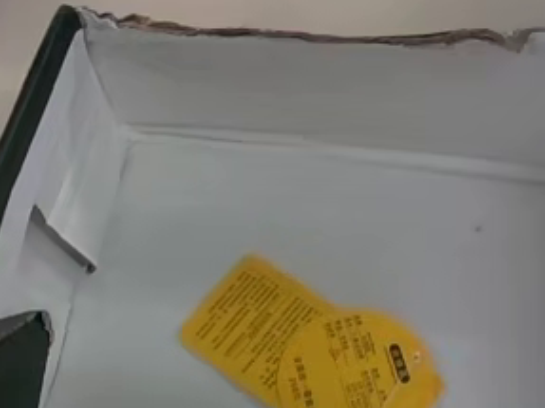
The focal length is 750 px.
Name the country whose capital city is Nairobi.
Kenya
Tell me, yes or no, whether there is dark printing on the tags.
Yes, the tags have dark printing on them.
how much behind the spot at column 0, row 391 is the spot at column 242, row 405
Answer in centimeters.
12.9 centimetres
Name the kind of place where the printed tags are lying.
Inside a white cardboard box
In this picture, how far from the camera is the yellow tag at column 319, row 357? Answer in centimeters.
21.3 centimetres
Is the separation between the spot at column 490, row 166 and the camera under 10 centimetres? Answer yes or no.
No
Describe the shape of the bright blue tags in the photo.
The tags are yellow, not blue, with one rectangular part and one rounded part overlapping.
What's the depth to the spot at column 152, row 82? Answer in centimeters.
24.6 centimetres
